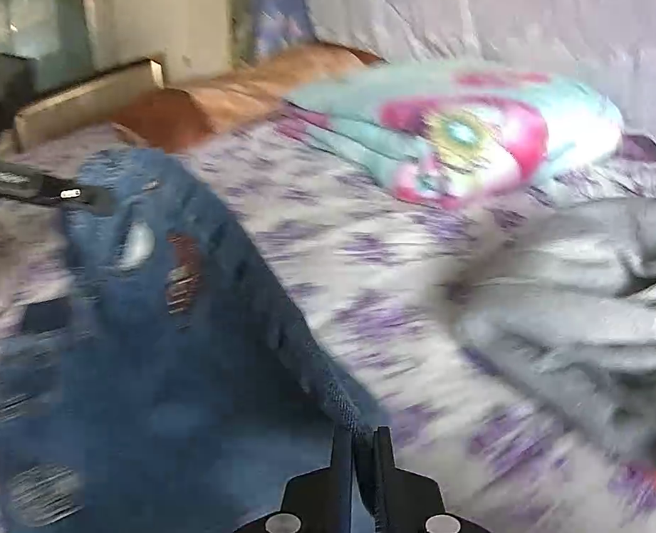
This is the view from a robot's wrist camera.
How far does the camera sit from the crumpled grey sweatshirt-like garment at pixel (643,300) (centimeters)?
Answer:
Maybe 22.5 centimeters.
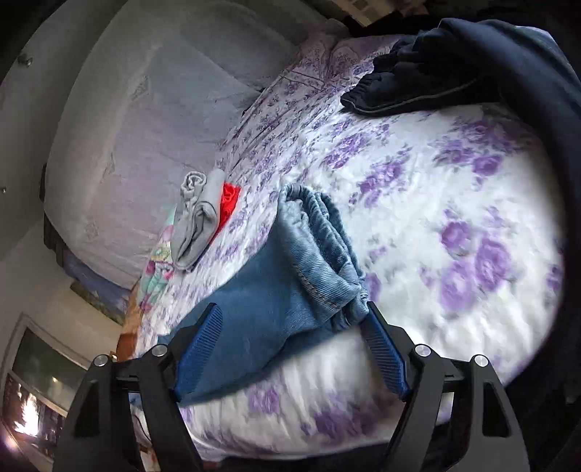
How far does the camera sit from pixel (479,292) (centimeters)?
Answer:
Maybe 6.8 centimeters.
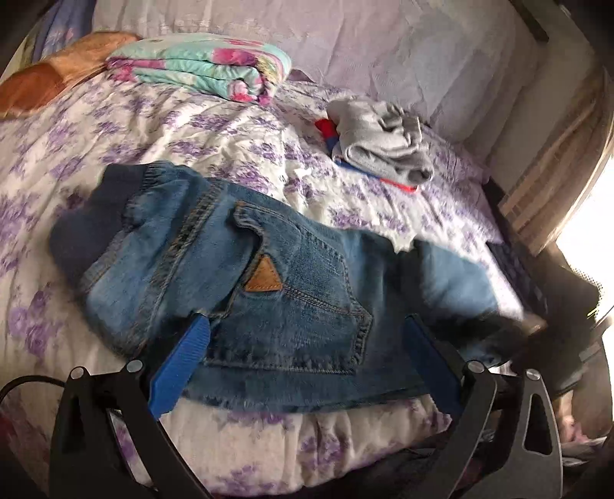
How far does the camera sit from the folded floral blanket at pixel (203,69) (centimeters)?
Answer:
Maybe 34.2 centimeters.
